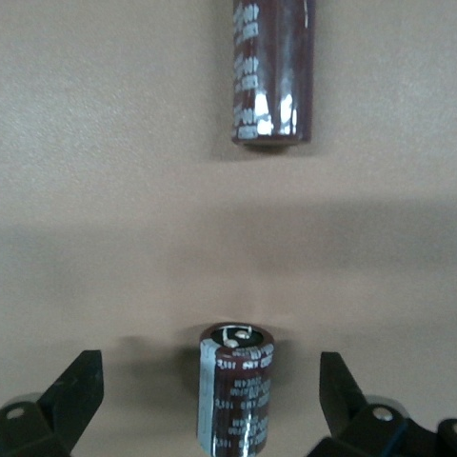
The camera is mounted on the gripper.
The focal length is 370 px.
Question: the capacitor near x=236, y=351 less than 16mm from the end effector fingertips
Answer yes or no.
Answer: no

